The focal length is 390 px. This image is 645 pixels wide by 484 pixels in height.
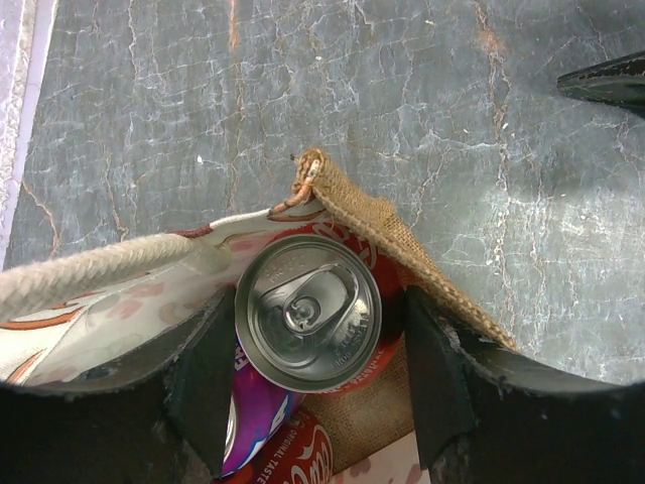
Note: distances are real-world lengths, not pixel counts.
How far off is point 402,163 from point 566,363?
147mm

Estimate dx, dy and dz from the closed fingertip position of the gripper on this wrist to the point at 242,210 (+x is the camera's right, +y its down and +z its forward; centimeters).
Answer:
(-5.7, -4.0, 12.1)

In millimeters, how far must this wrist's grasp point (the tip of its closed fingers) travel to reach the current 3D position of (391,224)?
93

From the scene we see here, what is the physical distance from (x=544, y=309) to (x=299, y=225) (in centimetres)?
16.9

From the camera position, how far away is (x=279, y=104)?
263 millimetres

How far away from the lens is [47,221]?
12.28 inches

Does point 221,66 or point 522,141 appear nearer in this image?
point 522,141

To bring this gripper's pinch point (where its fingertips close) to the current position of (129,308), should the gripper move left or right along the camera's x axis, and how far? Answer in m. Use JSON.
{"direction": "left", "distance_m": 0.083}

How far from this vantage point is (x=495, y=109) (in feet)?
0.750

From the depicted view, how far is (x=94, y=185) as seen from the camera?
301 millimetres

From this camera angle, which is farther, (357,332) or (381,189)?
(381,189)

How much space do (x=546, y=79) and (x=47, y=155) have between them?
14.29 inches

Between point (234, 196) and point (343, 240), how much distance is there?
16.3cm

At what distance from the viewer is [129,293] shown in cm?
16.0

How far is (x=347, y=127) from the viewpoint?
251 millimetres

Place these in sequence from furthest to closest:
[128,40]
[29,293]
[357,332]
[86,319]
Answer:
[128,40]
[86,319]
[357,332]
[29,293]

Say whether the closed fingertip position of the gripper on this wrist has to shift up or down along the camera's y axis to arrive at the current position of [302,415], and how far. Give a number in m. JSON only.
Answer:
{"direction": "down", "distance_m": 0.086}

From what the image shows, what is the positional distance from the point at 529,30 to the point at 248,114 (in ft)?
0.591

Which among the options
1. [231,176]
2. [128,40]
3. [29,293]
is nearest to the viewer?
[29,293]

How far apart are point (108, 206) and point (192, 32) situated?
0.143m

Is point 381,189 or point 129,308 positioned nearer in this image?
point 129,308

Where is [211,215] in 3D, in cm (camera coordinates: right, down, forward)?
(-8.2, -1.8, 27.6)

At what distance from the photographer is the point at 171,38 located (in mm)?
286

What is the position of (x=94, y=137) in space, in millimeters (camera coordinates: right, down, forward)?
(-182, -80, 302)

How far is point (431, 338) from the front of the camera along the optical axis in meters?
0.095

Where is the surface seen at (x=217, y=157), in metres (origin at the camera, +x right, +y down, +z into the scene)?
(-0.078, -0.058, 0.274)

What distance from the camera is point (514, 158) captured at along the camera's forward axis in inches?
8.88
